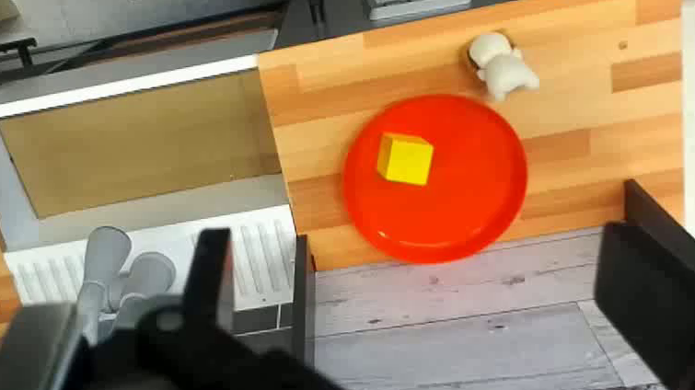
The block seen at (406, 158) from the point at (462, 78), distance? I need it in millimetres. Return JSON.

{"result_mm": 96}

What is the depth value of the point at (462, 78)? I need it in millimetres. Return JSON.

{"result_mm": 671}

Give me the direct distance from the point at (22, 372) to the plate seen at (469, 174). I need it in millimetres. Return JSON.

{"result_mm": 636}

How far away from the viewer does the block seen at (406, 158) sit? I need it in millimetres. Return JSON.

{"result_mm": 674}

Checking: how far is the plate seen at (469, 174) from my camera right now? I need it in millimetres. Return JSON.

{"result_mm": 705}

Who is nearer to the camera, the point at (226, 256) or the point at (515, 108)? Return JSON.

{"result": "point at (226, 256)"}

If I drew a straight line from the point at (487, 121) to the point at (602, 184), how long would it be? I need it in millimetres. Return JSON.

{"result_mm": 139}

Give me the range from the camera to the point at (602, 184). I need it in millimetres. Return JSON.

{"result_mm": 709}

